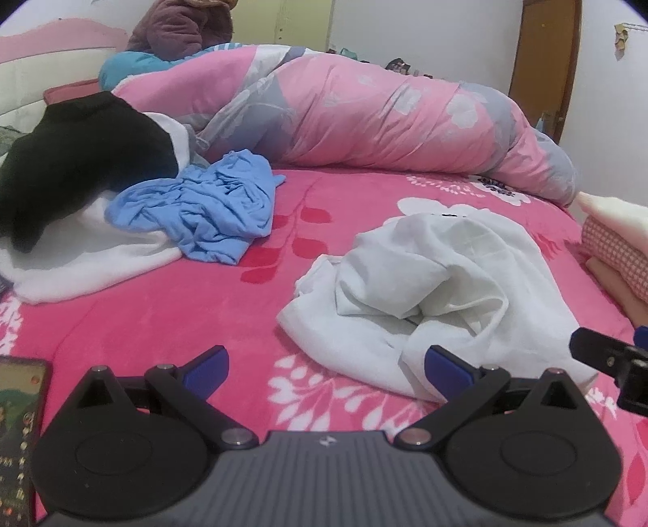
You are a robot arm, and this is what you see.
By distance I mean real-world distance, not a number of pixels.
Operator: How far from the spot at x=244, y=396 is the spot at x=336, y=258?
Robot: 16.7 cm
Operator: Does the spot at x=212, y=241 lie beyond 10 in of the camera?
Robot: yep
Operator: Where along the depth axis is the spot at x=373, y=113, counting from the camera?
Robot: 52.9 cm
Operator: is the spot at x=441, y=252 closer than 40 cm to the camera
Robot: yep
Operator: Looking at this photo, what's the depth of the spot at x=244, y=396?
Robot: 18.9 cm
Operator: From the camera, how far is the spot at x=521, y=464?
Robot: 4.3 cm
